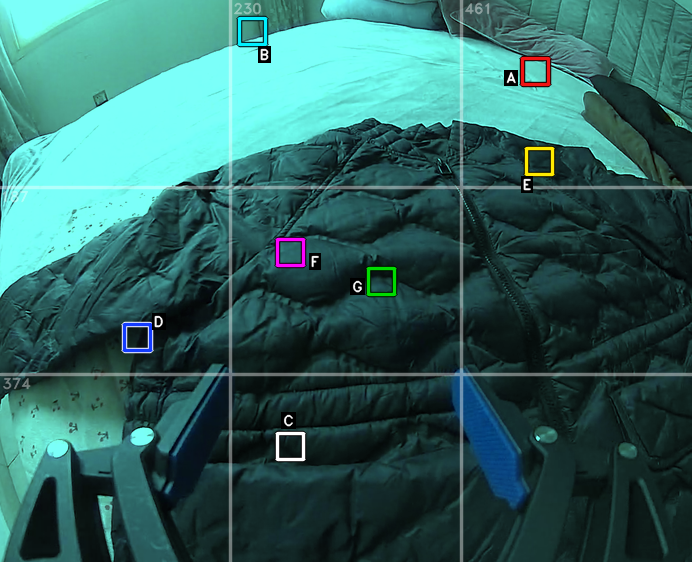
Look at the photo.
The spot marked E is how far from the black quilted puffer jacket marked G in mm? Roughly 286 mm in a straight line.
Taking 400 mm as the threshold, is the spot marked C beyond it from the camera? No
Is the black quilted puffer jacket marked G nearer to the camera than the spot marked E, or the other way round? The black quilted puffer jacket marked G sits closer.
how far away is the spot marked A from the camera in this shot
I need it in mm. Around 703 mm.
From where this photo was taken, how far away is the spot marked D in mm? About 223 mm from the camera.
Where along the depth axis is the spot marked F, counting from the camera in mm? Around 241 mm.
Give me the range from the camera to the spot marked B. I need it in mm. 1581 mm, roughly.
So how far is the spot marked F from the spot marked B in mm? 2165 mm
